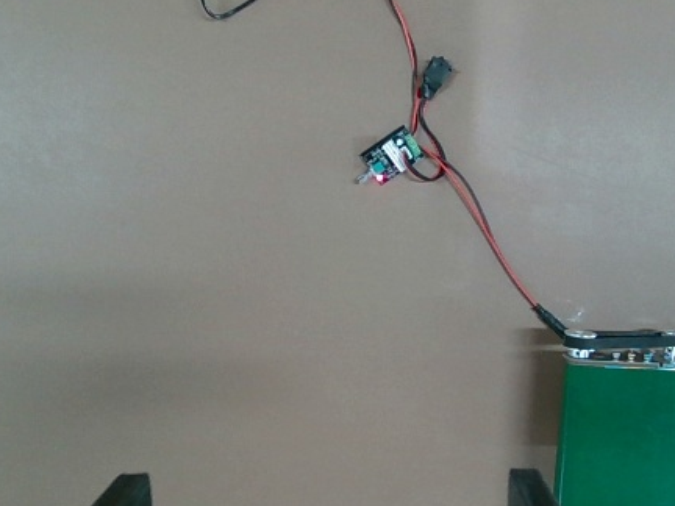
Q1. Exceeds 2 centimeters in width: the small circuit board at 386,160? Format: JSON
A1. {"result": true}

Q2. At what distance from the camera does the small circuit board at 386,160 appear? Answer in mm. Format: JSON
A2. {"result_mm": 561}

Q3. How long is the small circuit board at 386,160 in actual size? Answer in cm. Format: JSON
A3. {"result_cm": 6.3}

